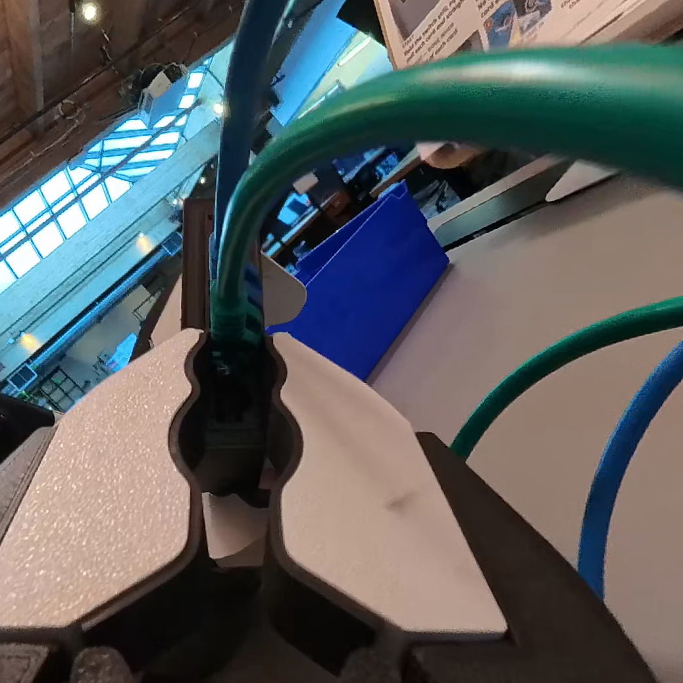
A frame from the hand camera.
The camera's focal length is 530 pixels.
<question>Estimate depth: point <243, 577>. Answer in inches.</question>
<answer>11.3 in</answer>
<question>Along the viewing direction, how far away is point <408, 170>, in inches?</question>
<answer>94.7 in</answer>
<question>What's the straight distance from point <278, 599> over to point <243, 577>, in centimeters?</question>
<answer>23.9 cm</answer>
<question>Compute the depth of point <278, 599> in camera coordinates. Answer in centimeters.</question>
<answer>7.3 cm</answer>
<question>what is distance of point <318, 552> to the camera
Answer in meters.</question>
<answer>0.072 m</answer>
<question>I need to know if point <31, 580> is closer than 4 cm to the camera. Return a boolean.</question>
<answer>false</answer>
